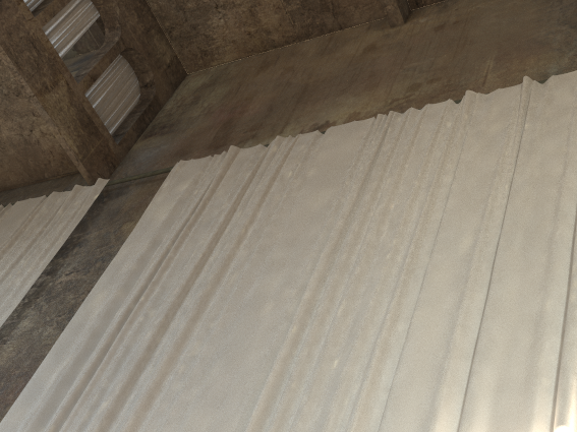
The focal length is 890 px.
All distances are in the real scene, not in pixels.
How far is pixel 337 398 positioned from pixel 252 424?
0.61 meters

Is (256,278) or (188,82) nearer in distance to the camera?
(256,278)

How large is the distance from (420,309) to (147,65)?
7.20 metres

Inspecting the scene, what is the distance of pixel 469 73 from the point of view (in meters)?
9.25

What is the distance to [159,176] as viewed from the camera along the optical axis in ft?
34.7

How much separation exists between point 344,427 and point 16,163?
303 inches

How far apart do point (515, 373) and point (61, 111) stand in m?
7.01

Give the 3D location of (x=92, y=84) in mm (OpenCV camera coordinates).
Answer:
(-2362, -1573, 11241)

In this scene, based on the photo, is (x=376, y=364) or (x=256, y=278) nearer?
(x=376, y=364)

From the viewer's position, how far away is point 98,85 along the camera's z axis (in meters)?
11.8

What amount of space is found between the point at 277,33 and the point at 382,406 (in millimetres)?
7431

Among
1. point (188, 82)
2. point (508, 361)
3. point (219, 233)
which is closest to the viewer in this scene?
point (508, 361)

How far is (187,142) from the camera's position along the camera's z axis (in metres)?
11.0

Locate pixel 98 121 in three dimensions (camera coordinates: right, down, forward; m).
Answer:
(-2.29, -1.13, 11.21)

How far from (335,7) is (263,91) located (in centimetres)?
150

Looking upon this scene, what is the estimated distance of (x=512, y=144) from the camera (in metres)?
7.51

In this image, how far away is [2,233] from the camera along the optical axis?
10815mm

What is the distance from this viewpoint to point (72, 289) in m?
9.23

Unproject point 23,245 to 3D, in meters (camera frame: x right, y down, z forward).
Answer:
(-2.93, 0.34, 10.25)

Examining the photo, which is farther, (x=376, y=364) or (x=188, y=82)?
(x=188, y=82)

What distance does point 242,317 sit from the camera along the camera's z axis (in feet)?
23.4

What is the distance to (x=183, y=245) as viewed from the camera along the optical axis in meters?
8.59

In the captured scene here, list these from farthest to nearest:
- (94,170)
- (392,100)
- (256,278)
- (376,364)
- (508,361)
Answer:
(94,170)
(392,100)
(256,278)
(376,364)
(508,361)
